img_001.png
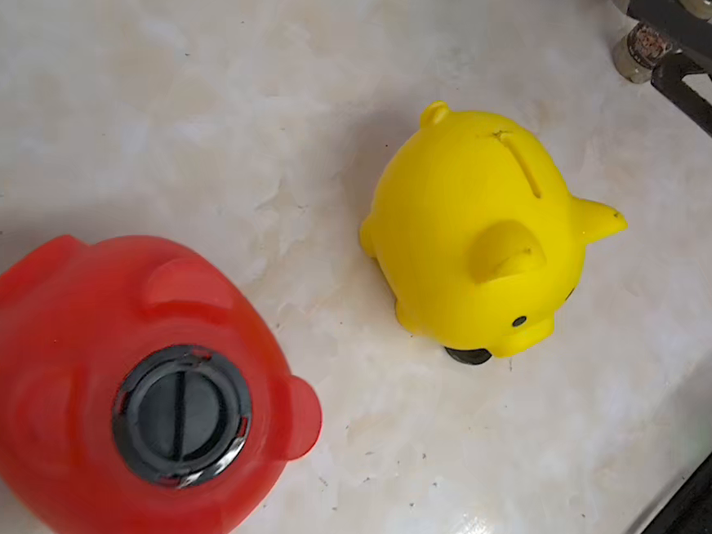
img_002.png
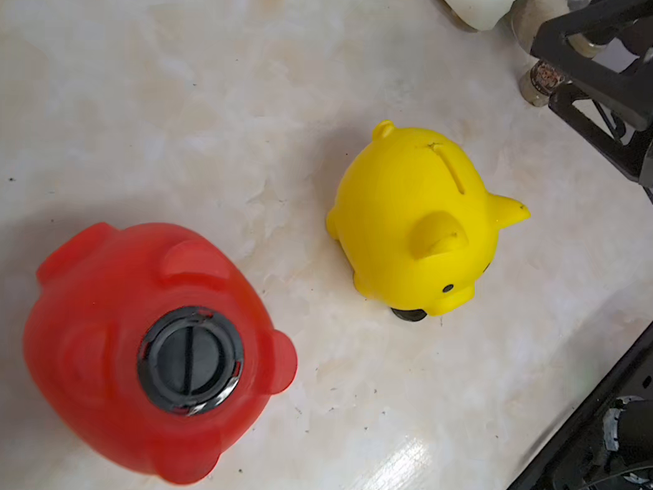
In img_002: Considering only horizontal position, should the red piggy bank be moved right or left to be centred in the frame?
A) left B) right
B) right
